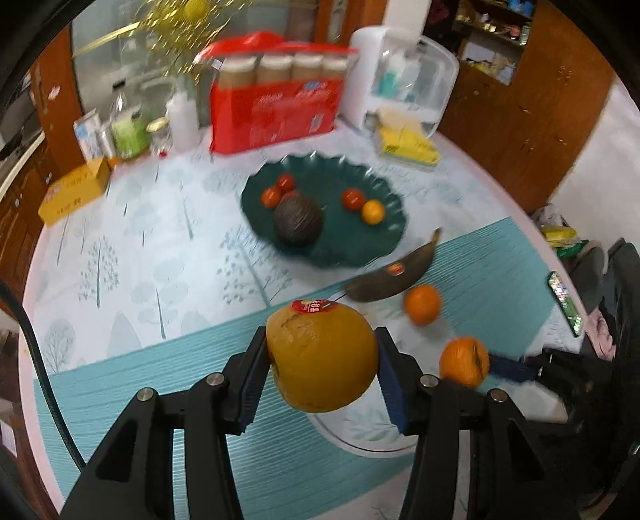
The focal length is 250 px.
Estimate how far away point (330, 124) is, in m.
0.483
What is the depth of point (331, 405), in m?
0.094
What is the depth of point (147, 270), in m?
0.264
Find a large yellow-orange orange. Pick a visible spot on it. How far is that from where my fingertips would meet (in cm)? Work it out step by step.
Where the fingertips would meet: pixel (318, 335), depth: about 13.1 cm
Large yellow-orange orange: pixel (320, 355), depth: about 8.8 cm
Ahead = object depth - fingertip depth = 8.8 - 13.1 = -4.3 cm
Right of the fingertips: about 0.1 cm
Down from the fingertips: about -0.3 cm
Distance = sqrt(ahead^2 + right^2 + down^2) = sqrt((-4.3)^2 + 0.1^2 + (-0.3)^2) = 4.3 cm
